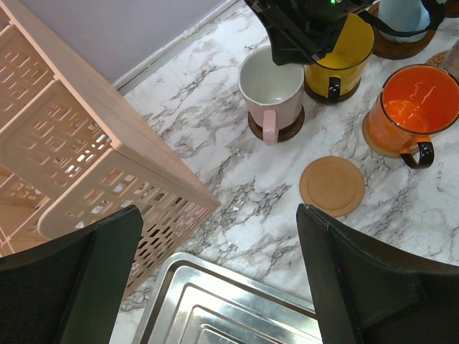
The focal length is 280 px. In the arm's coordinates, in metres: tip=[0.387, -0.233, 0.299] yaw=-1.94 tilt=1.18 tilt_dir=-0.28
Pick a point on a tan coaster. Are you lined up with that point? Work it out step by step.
Tan coaster: pixel (332, 184)
Going straight down, the gripper lands at: (266, 242)
Offset right in the picture ≈ 0.100 m
Offset up in the picture ≈ 0.079 m
Picture right, in the arm's axes = (cos(yaw), sin(yaw)) = (cos(-1.94), sin(-1.94)) = (-0.361, -0.933)
Picture up, in the arm's axes = (-sin(yaw), cos(yaw)) = (0.933, -0.361)
Move = offset right × picture right + offset up × picture up = 0.100 × (-0.361, -0.933) + 0.079 × (0.933, -0.361) = (0.038, -0.122) m
New position = tip + move = (0.387, -0.233) + (0.038, -0.122) = (0.425, -0.355) m
Length of the move = √(0.038² + (-0.122)²) = 0.128 m
Lined up (within 0.02 m)? 0.128 ≥ 0.02, so no
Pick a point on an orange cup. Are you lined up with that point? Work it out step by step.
Orange cup: pixel (417, 105)
Going straight down, the gripper lands at: (266, 242)
Offset right in the picture ≈ 0.224 m
Offset up in the picture ≈ 0.180 m
Picture right, in the arm's axes = (cos(yaw), sin(yaw)) = (cos(-1.94), sin(-1.94)) = (-0.361, -0.933)
Picture up, in the arm's axes = (-sin(yaw), cos(yaw)) = (0.933, -0.361)
Move = offset right × picture right + offset up × picture up = 0.224 × (-0.361, -0.933) + 0.180 × (0.933, -0.361) = (0.087, -0.274) m
New position = tip + move = (0.387, -0.233) + (0.087, -0.274) = (0.474, -0.507) m
Length of the move = √(0.087² + (-0.274)²) = 0.287 m
Lined up (within 0.02 m)? 0.287 ≥ 0.02, so no
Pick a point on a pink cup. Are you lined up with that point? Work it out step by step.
Pink cup: pixel (270, 86)
Going straight down, the gripper lands at: (266, 242)
Offset right in the picture ≈ 0.023 m
Offset up in the picture ≈ 0.202 m
Picture right, in the arm's axes = (cos(yaw), sin(yaw)) = (cos(-1.94), sin(-1.94)) = (-0.361, -0.933)
Picture up, in the arm's axes = (-sin(yaw), cos(yaw)) = (0.933, -0.361)
Move = offset right × picture right + offset up × picture up = 0.023 × (-0.361, -0.933) + 0.202 × (0.933, -0.361) = (0.180, -0.094) m
New position = tip + move = (0.387, -0.233) + (0.180, -0.094) = (0.567, -0.327) m
Length of the move = √(0.180² + (-0.094)²) = 0.203 m
Lined up (within 0.02 m)? 0.203 ≥ 0.02, so no
